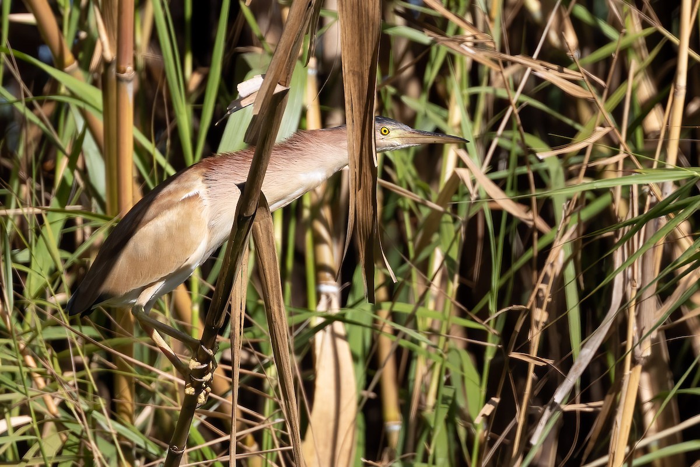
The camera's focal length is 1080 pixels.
From the lens, the dry brown reed leaf near (499,194) is about 805 millimeters away.
